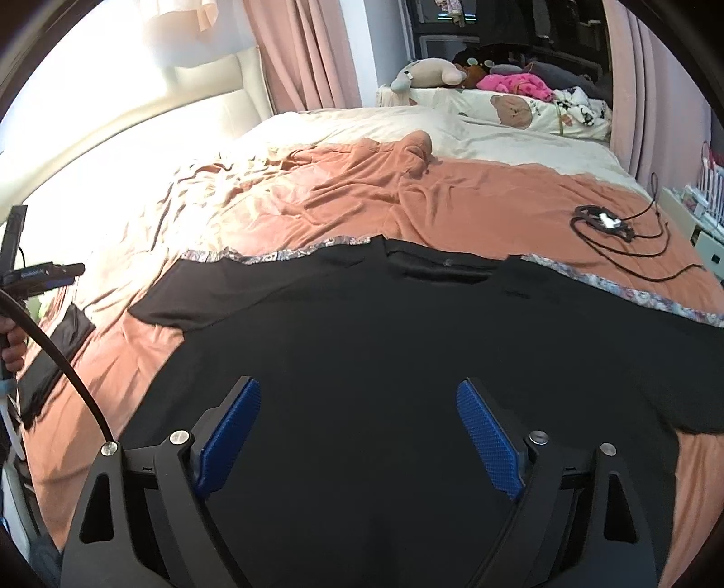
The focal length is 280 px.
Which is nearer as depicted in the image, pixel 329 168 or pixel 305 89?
pixel 329 168

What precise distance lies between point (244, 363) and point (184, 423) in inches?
4.28

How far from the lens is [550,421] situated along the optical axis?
196 millimetres

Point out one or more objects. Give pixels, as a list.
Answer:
- black T-shirt (407, 339)

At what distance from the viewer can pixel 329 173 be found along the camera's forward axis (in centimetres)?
63.7

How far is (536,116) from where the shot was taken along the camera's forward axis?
2.981 ft

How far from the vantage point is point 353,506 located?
17.9 centimetres

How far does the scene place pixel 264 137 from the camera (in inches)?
35.75

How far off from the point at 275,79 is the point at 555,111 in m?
1.359

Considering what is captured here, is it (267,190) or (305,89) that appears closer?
(267,190)

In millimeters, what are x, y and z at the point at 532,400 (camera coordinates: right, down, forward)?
(164, 93, 219)

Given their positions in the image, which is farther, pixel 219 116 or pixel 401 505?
pixel 219 116

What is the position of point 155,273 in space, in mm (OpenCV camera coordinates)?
(-419, -58, 473)

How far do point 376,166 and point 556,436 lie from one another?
24.89 inches

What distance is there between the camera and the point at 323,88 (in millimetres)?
1036

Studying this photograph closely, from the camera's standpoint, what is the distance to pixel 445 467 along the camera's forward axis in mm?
195

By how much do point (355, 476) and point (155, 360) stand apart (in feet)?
1.066

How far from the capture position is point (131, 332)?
36.0 cm
